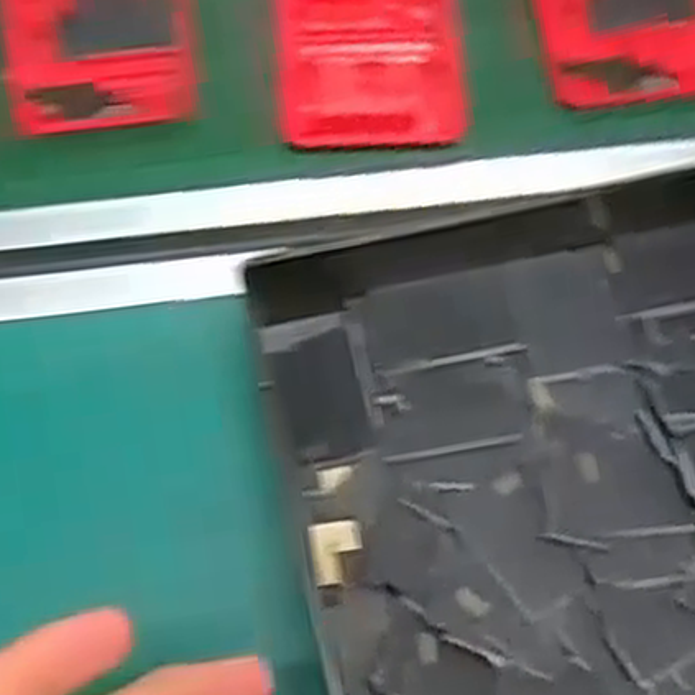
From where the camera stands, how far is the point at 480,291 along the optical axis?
0.41 metres

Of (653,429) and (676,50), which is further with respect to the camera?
(676,50)

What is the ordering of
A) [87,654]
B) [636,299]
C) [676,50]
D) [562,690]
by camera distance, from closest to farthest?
1. [87,654]
2. [562,690]
3. [636,299]
4. [676,50]

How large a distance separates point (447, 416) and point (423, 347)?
0.02 metres

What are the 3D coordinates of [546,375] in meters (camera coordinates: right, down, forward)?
(0.061, 0.009, 0.397)

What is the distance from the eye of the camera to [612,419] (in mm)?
387

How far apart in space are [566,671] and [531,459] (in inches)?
2.45

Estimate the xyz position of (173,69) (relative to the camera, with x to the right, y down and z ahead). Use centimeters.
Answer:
(-6.0, -9.6, 45.1)

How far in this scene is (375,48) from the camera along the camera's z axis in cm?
46.0

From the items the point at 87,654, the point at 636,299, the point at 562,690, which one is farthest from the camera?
the point at 636,299

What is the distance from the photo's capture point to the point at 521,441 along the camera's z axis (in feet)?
1.27

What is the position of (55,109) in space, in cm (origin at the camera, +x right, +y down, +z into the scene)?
(-10.0, -8.1, 44.8)

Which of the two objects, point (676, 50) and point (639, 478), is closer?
point (639, 478)

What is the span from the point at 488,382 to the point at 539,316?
28 millimetres

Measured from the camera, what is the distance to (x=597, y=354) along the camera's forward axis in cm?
39.8

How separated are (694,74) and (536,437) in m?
0.16

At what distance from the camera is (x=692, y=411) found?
384mm

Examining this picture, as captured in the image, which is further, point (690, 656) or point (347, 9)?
point (347, 9)

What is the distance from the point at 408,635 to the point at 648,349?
0.379ft

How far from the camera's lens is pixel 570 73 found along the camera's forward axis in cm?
46.4

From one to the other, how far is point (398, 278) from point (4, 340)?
1.125ft

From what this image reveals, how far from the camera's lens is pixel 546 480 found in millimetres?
379

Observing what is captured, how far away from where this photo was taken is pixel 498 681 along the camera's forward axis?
35.5 centimetres
